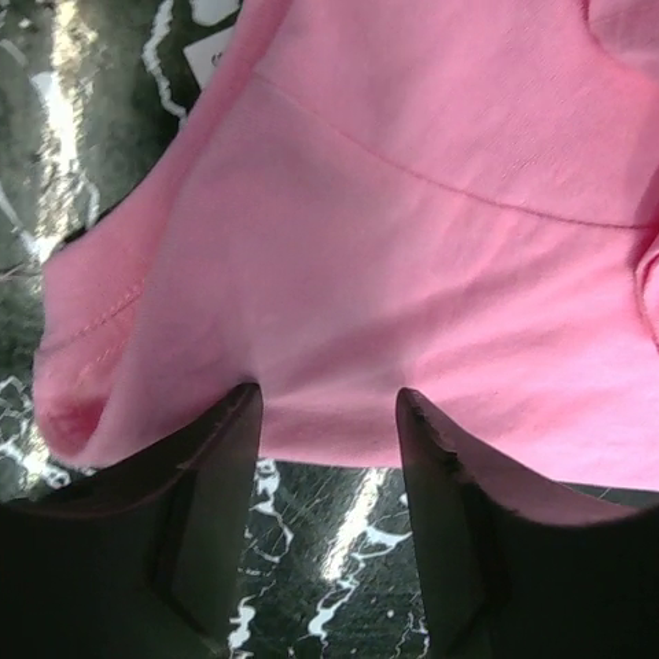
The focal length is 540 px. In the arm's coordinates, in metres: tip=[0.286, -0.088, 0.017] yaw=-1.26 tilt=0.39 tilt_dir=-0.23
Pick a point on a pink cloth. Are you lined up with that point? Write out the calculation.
Pink cloth: pixel (493, 206)
Where the gripper would land: (322, 394)
Offset right in the picture ≈ 0.044 m
Offset up in the picture ≈ 0.053 m
Picture right, in the arm's axes = (cos(yaw), sin(yaw)) = (cos(-1.26), sin(-1.26)) = (0.306, -0.952)
Picture up, in the arm's axes = (-sin(yaw), cos(yaw)) = (0.952, 0.306)
Move = offset right * picture right + offset up * picture up = 0.044 * (0.306, -0.952) + 0.053 * (0.952, 0.306) = (0.064, -0.026) m
New position = tip + move = (0.286, -0.088) + (0.064, -0.026) = (0.350, -0.114) m
Distance to move = sqrt(0.064^2 + (-0.026)^2) = 0.069 m
Lined up (within 0.02 m)? 0.069 >= 0.02, so no
